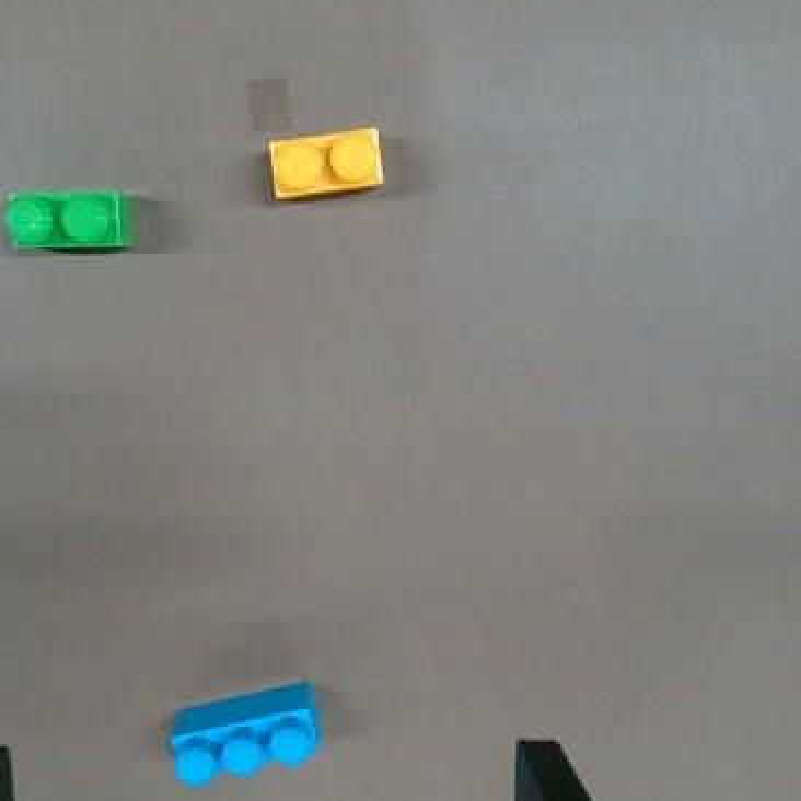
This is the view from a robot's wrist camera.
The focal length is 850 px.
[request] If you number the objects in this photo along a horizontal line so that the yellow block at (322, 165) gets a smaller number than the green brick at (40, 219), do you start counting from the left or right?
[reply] Right
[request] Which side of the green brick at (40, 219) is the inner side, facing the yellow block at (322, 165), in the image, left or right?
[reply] Right
